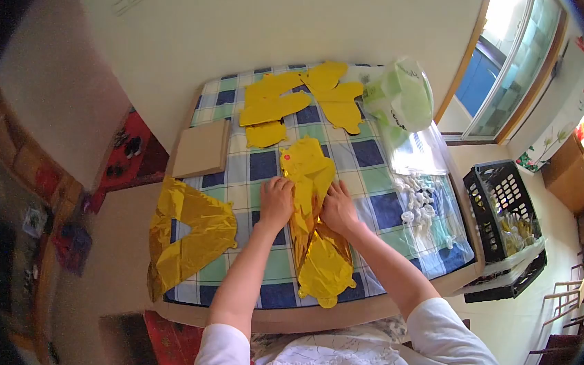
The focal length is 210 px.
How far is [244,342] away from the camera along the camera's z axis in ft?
0.812

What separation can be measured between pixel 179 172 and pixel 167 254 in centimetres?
24.1

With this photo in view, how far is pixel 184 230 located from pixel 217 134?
0.303m

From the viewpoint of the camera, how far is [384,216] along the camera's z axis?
1.559ft

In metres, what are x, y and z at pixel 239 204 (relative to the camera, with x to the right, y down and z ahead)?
(-0.131, 0.053, 0.517)

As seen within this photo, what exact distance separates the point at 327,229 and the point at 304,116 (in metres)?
0.365

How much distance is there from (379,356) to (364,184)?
40.4 centimetres

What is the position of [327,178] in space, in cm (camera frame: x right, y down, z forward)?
(8.8, -0.9, 51.9)

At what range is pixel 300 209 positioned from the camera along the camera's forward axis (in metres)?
0.497

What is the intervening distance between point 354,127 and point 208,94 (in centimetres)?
58.2

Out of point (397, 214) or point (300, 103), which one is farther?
point (300, 103)

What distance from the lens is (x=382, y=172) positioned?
0.533 metres

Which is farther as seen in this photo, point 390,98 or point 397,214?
point 390,98

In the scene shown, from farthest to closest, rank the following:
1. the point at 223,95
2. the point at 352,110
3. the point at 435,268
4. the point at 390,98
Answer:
the point at 223,95
the point at 352,110
the point at 390,98
the point at 435,268

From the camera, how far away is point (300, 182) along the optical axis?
539mm

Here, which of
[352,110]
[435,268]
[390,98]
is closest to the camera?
[435,268]

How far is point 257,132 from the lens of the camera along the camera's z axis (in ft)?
2.075

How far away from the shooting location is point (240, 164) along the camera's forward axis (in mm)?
575

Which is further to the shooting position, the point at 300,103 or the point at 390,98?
the point at 300,103

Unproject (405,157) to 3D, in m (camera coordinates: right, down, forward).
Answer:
(0.324, -0.073, 0.545)

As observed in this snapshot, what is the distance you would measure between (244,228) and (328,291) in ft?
0.791

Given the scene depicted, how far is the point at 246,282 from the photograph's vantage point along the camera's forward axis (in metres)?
0.330

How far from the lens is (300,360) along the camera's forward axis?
0.830 feet
